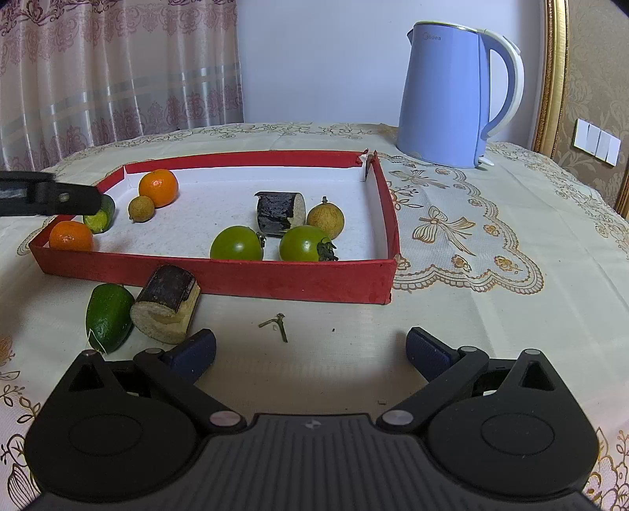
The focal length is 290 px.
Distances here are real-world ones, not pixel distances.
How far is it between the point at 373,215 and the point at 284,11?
1164 mm

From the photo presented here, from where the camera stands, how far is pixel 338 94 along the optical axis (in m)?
1.005

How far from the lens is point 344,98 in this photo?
1005 millimetres

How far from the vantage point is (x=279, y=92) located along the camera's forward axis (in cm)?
111.0

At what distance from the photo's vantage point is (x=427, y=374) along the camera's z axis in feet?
0.344

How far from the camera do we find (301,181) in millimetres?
314

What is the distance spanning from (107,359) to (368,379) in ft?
0.491

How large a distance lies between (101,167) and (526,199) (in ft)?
2.362

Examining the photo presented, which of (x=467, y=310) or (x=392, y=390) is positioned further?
(x=467, y=310)

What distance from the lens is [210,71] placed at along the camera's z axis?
104.8cm

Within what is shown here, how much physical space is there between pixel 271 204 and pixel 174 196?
5.31 inches

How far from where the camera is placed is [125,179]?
0.323 m

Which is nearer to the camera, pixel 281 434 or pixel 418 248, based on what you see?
pixel 281 434

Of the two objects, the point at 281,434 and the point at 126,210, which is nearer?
the point at 281,434

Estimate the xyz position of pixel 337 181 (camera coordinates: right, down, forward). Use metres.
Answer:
(0.028, -0.088, 0.313)

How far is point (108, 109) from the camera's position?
778 mm

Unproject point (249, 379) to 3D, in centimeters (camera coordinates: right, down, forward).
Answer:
(-3.1, 5.9, 13.7)

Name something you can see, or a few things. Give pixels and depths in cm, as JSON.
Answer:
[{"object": "desk", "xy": [491, 315], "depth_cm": 16.7}, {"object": "small brown fruit", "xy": [140, 208], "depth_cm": 24.5}, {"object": "green fruit", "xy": [108, 317], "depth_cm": 13.8}, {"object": "red tray", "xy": [220, 275], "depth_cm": 16.7}]
